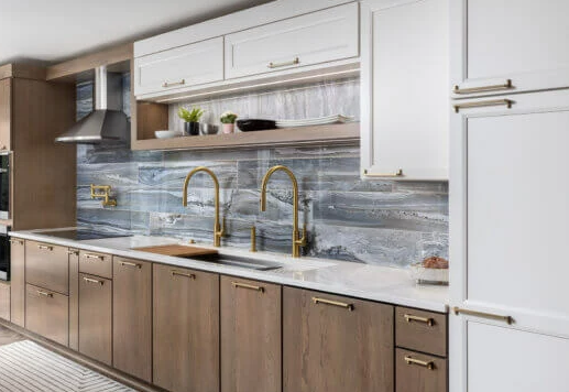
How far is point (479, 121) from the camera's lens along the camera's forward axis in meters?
2.15

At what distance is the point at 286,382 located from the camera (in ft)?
9.09

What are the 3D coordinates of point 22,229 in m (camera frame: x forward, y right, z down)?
(5.11, -2.27, 0.29)

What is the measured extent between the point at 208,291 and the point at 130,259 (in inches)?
30.3

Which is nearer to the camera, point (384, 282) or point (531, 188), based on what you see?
point (531, 188)

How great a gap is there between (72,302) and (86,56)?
6.25 feet

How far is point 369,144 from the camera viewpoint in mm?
2793

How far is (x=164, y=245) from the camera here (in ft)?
13.6

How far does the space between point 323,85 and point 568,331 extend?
1.96m

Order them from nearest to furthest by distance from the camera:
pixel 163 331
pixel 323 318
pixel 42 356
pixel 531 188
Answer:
pixel 531 188 → pixel 323 318 → pixel 163 331 → pixel 42 356

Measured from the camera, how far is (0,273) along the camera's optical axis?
17.1 ft

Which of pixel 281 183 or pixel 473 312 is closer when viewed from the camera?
pixel 473 312

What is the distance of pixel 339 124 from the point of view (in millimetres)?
2963

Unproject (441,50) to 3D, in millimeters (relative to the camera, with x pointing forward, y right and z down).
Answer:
(2544, 683, -632)

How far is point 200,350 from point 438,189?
1528 mm

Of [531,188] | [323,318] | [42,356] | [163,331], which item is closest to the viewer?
[531,188]

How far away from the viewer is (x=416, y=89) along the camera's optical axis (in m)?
2.63

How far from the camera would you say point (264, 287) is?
286cm

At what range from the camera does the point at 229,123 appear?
3650 mm

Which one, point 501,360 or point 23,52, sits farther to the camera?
point 23,52

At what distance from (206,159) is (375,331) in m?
2.17

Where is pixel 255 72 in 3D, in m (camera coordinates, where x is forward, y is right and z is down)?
(3.32, -0.16, -0.70)

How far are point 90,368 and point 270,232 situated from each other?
1.65m
